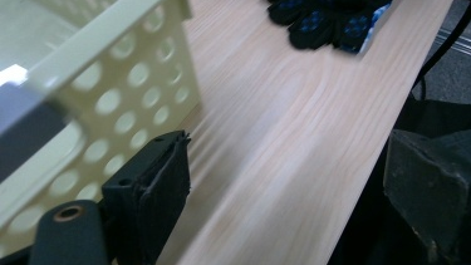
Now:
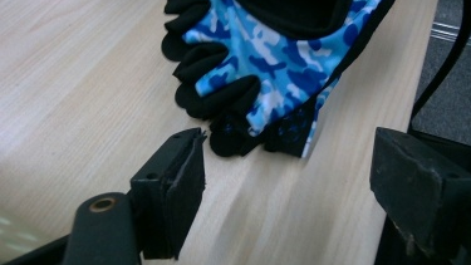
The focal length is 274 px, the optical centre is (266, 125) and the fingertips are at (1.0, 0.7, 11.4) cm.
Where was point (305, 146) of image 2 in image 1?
[363, 44]
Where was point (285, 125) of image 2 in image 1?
[350, 25]
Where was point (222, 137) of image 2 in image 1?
[300, 34]
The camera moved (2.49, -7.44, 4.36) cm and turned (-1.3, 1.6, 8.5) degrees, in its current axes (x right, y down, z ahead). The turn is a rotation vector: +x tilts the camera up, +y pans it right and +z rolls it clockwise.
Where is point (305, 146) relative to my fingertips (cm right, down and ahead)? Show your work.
Same point in image 1: (363, 44)
Lens distortion: small
With the camera's turn undone = (363, 44) rotated by (1.3, -1.6, -8.5) degrees = (342, 25)
Disparity in y = 25 − 146 = -121 px
Pixels from centre = 25 − 125 = -100 px
Depth = (focal length × move down − pixels from centre × move ahead) / disparity = (274 × (-7.44) − (-100) × 4.36) / (-121) = (-2038.56 − (-436)) / (-121) = -1602.56 / (-121) = 13.2 cm
Right of the camera = (x − centre x) × depth / focal length = (305 − 266) × 13.2 / 274 = 1.9 cm
Down from the camera = (y − centre y) × depth / focal length = (146 − 125) × 13.2 / 274 = 1.0 cm
From the fingertips = (right, down, depth) − fingertips = (1.9, 1.0, 13.2) − (1.0, 0.7, 11.4) = (0.9, 0.3, 1.8) cm
Between the fingers? no
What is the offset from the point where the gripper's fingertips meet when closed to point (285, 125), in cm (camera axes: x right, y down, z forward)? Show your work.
Same point in image 1: (350, 25)
Lens distortion: small
With the camera's turn undone = (350, 25) rotated by (1.3, -1.6, -8.5) degrees = (326, 8)
Disparity in y = 8 − 125 = -117 px
Pixels from centre = 8 − 125 = -117 px
Depth = (focal length × move down − pixels from centre × move ahead) / disparity = (274 × (-7.44) − (-117) × 4.36) / (-117) = (-2038.56 − (-510.12)) / (-117) = -1528.44 / (-117) = 13.1 cm
Right of the camera = (x − centre x) × depth / focal length = (285 − 266) × 13.1 / 274 = 0.9 cm
Down from the camera = (y − centre y) × depth / focal length = (125 − 125) × 13.1 / 274 = 0.0 cm
From the fingertips = (right, down, depth) − fingertips = (0.9, 0.0, 13.1) − (1.0, 0.7, 11.4) = (-0.1, -0.7, 1.7) cm
Between the fingers? no
